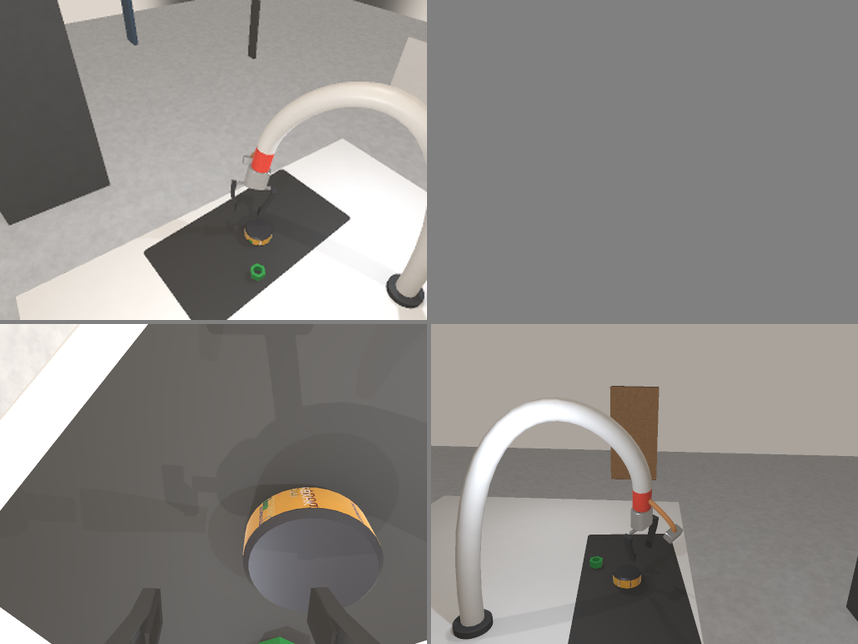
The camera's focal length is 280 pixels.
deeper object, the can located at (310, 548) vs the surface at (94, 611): the surface at (94, 611)
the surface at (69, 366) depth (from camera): 18.1 cm
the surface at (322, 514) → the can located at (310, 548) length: 2.4 cm
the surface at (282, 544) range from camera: 17.2 cm
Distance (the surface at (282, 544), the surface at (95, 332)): 17.0 cm
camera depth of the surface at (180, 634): 28.5 cm
